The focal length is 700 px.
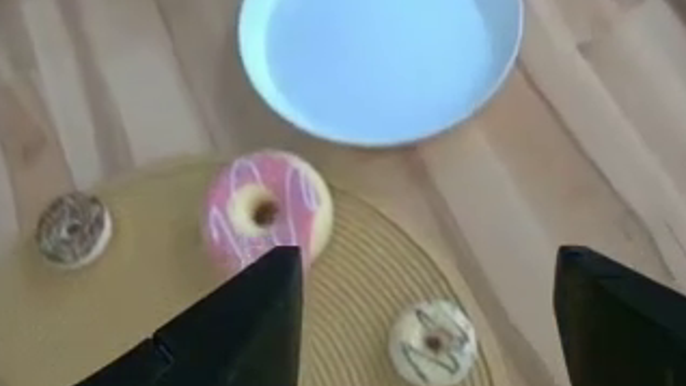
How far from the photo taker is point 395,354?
40.4 cm

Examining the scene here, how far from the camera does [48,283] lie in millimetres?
464

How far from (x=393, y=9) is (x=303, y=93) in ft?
0.303

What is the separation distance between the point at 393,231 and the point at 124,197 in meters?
0.183

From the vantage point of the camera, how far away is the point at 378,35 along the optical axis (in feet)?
1.632

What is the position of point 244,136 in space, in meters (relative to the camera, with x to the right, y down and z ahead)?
(-0.067, -0.039, 0.486)

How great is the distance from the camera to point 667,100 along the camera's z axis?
45.2cm

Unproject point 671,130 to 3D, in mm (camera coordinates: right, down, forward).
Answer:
(214, -41, 445)

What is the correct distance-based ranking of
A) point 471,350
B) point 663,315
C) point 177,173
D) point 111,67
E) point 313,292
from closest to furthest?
point 663,315 → point 471,350 → point 313,292 → point 177,173 → point 111,67

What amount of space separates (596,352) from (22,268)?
45.1cm

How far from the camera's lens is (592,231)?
16.87 inches

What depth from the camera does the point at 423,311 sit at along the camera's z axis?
406mm

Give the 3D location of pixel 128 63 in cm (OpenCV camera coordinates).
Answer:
(-15.7, -9.5, 52.0)

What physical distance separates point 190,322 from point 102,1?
1.707 ft

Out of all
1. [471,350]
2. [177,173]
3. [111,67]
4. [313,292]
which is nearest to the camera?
[471,350]

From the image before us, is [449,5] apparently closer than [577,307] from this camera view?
No

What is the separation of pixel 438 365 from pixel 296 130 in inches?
7.27

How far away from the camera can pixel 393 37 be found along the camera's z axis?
496 mm

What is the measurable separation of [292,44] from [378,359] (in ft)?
0.749

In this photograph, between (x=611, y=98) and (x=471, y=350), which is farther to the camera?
(x=611, y=98)

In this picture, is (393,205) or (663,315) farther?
(393,205)

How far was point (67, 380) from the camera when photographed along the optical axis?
1.439ft

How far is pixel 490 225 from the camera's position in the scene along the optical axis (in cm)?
43.9
